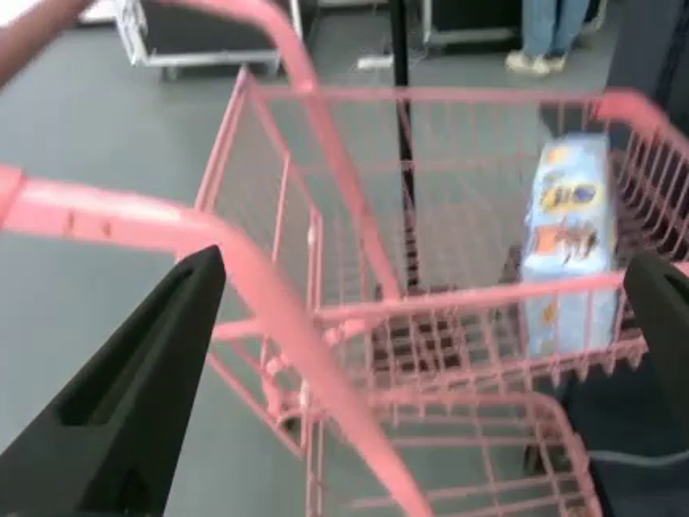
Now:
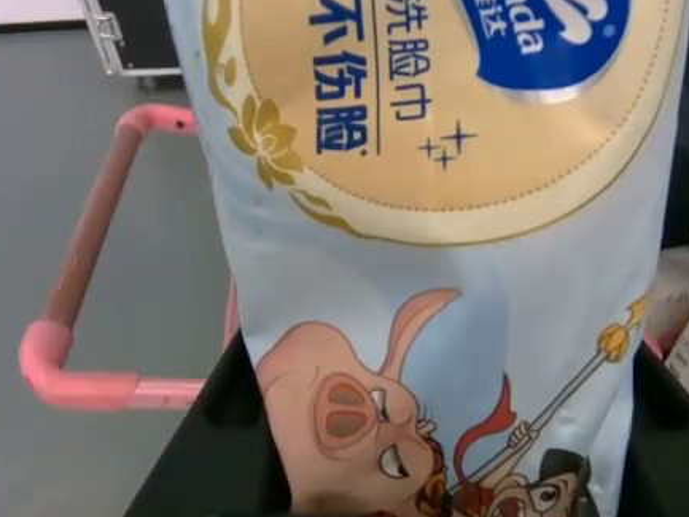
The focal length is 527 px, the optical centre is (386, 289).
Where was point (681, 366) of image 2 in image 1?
out of view
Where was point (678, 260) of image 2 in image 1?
out of view
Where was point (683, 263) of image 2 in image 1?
out of view
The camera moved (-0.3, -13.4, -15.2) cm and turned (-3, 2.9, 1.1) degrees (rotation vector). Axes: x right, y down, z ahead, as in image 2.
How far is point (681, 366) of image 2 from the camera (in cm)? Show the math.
Match in image 1: out of view, so can't triangulate
Depth by eye ~ 68.8 cm
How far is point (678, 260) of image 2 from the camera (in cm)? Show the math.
Match in image 1: out of view, so can't triangulate
Depth by eye ~ 73.7 cm
